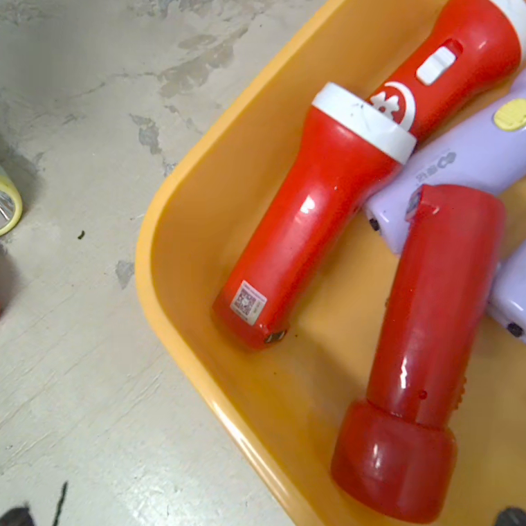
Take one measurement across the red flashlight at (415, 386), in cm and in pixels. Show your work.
True size ≈ 12.1 cm
Edges: (378, 510), (476, 189)
Size in pixels = sqrt((476 - 378)^2 + (510 - 189)^2) = 336 px
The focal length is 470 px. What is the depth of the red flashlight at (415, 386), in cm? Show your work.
Distance = focal length * true size / size in pixels = 470 * 12.1 / 336 = 16.9 cm
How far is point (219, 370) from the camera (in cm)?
19.4
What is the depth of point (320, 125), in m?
0.199
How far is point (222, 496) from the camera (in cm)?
23.6
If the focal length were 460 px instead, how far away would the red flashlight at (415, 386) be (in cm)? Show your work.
Distance = focal length * true size / size in pixels = 460 * 12.1 / 336 = 16.6 cm
